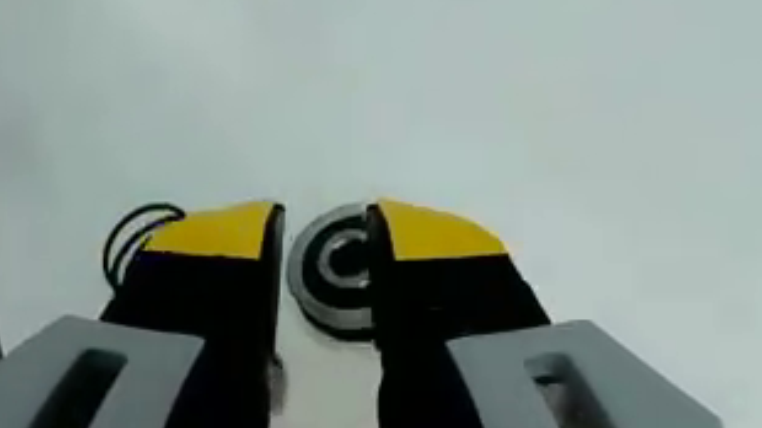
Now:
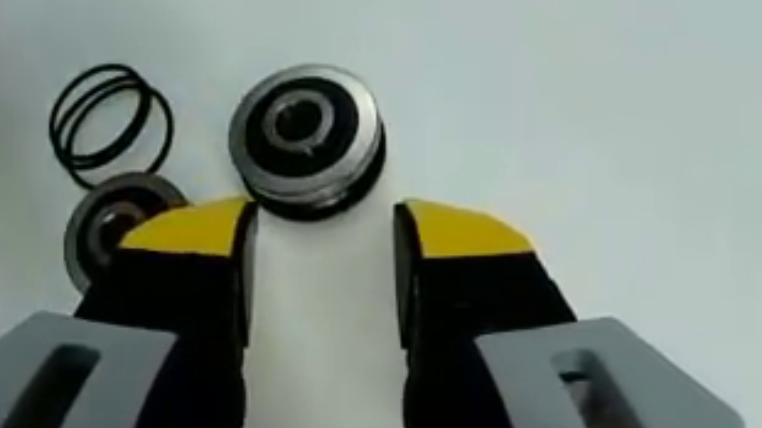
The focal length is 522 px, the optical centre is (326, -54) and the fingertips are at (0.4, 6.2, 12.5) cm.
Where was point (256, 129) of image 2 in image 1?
[312, 266]
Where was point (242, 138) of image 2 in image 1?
[298, 273]
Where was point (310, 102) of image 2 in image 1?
[359, 240]
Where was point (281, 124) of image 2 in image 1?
[334, 262]
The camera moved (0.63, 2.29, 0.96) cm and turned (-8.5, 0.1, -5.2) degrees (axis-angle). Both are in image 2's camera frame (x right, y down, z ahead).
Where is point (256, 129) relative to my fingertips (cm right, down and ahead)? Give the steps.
In image 1: (312, 266)
Lens distortion: too large to triangulate
Estimated depth ~ 13.5 cm
Right of the camera ~ -1.9 cm
Down from the camera ~ 5.0 cm
From the fingertips = (right, down, depth) - fingertips = (-1.9, 5.0, 13.5) - (0.4, 6.2, 12.5) = (-2.3, -1.2, 1.0) cm
Would closing now pinch that exact spot? maybe
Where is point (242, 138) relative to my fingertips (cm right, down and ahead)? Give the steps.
In image 1: (298, 273)
Lens distortion: too large to triangulate
Estimated depth ~ 13.5 cm
Right of the camera ~ -2.3 cm
Down from the camera ~ 5.3 cm
From the fingertips = (right, down, depth) - fingertips = (-2.3, 5.3, 13.5) - (0.4, 6.2, 12.5) = (-2.7, -0.9, 1.0) cm
Would closing now pinch that exact spot? maybe
